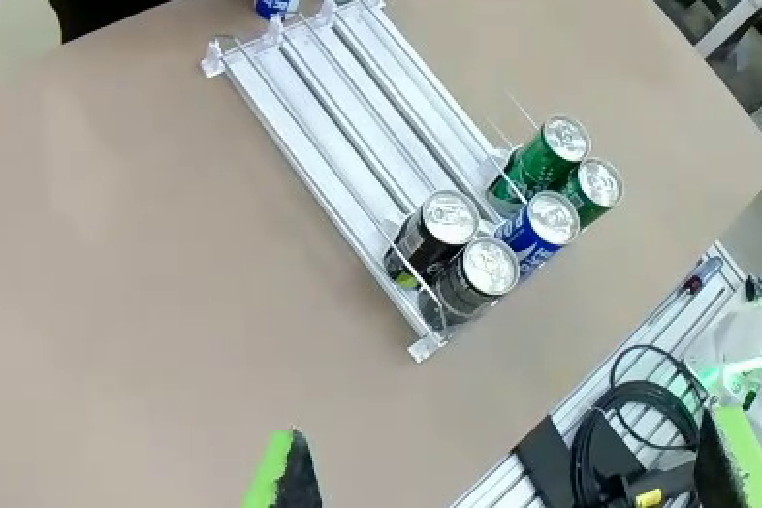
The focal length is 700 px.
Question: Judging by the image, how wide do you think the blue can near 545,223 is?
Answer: about 6.4cm

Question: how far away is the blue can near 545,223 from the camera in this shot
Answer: about 60.4cm

